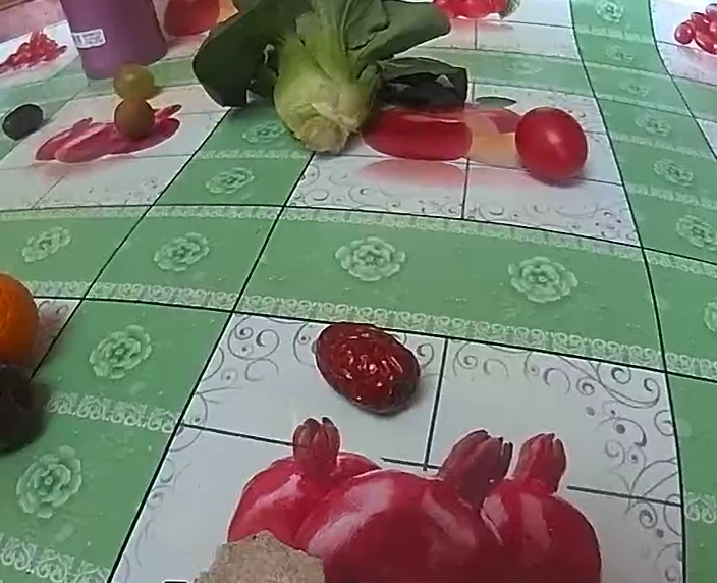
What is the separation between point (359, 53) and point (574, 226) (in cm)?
13.0

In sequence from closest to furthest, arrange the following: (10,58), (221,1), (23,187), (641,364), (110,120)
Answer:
(641,364), (23,187), (110,120), (221,1), (10,58)

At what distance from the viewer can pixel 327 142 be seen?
0.264 m

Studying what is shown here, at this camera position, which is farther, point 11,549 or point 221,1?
point 221,1

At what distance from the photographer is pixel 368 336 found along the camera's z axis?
0.162 meters

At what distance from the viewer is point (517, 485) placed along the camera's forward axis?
143mm

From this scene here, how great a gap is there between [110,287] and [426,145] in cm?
14.8

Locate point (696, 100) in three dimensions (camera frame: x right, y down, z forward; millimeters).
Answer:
(202, -124, 325)

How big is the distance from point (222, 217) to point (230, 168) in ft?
0.137

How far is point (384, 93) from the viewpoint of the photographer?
294 mm

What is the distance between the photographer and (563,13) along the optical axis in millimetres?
396

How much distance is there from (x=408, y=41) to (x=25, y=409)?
0.251 meters

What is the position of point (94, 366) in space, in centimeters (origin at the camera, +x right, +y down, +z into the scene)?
(-8.2, 2.1, 18.1)

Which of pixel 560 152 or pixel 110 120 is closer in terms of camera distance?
pixel 560 152

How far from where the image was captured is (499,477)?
5.72 inches

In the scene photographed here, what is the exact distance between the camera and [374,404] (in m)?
0.156

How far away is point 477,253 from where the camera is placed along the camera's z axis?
21.3cm

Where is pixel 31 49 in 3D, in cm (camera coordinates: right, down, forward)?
(-29.0, -24.6, 50.5)

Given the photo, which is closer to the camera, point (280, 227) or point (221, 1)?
point (280, 227)

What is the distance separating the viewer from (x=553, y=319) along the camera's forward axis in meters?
0.187

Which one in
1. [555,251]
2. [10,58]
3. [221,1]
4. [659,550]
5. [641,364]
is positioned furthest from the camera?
[10,58]

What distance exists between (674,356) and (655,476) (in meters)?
0.046

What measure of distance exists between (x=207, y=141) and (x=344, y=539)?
0.221 m
